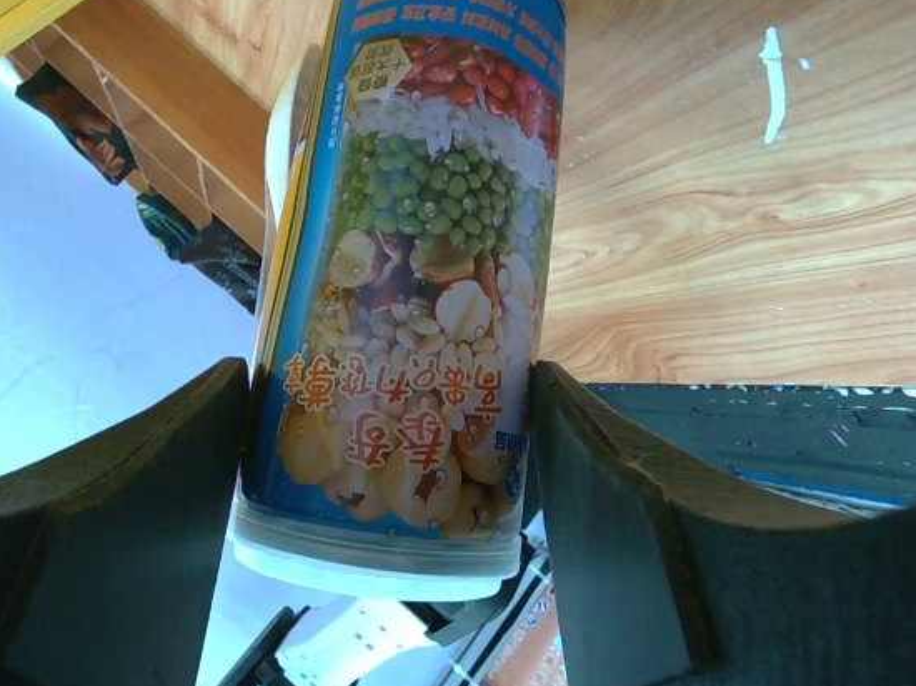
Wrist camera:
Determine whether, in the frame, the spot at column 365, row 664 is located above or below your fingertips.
below
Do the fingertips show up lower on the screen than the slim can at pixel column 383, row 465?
no
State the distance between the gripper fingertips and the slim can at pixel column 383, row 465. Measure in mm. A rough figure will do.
approximately 32 mm
